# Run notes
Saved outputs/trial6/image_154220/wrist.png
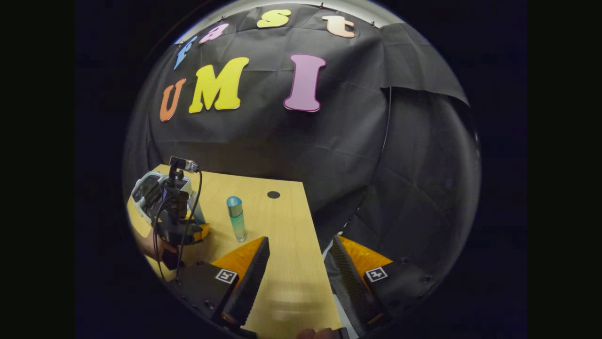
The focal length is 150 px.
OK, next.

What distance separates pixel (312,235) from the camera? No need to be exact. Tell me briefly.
Roughly 48 centimetres.

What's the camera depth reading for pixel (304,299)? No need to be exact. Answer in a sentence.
I'd say 26 centimetres.

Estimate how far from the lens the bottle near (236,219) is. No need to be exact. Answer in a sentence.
It's roughly 36 centimetres from the lens.

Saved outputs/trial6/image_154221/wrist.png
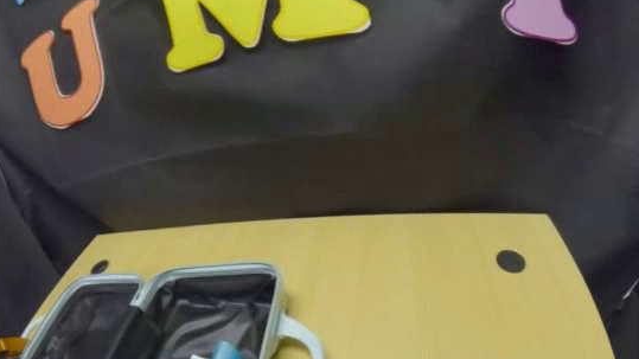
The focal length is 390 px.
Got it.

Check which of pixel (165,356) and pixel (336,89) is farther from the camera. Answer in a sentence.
Pixel (336,89) is farther.

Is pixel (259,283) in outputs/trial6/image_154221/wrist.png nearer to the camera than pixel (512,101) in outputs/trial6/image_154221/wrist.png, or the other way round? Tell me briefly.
Going with pixel (259,283) in outputs/trial6/image_154221/wrist.png.

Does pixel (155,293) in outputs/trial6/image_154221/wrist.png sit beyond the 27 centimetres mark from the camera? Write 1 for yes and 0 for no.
1

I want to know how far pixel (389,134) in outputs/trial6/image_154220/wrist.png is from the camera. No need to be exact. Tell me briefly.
Approximately 69 centimetres.

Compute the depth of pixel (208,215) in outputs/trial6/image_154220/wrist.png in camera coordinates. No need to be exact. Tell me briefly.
Looks like 48 centimetres.

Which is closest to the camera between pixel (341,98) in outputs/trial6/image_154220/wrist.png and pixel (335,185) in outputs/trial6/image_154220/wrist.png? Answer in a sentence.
Pixel (341,98) in outputs/trial6/image_154220/wrist.png is closest.

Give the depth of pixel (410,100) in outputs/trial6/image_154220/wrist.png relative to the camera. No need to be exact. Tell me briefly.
About 50 centimetres from the camera.

